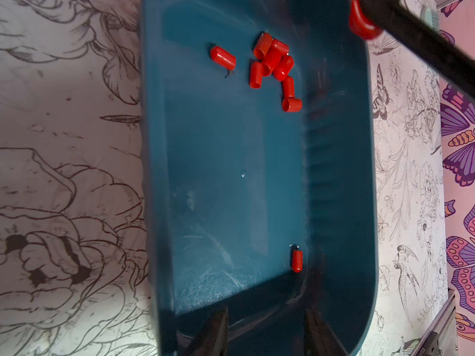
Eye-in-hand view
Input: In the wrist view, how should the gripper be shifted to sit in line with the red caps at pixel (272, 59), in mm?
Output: right by 6 millimetres, then up by 95 millimetres
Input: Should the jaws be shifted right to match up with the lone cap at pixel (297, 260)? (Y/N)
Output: Y
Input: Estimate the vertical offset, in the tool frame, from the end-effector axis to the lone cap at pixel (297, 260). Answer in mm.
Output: down by 54 millimetres
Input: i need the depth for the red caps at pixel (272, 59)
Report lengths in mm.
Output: 187 millimetres
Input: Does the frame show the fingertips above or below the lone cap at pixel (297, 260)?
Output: below
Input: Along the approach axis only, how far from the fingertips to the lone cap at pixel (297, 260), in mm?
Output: 95 millimetres
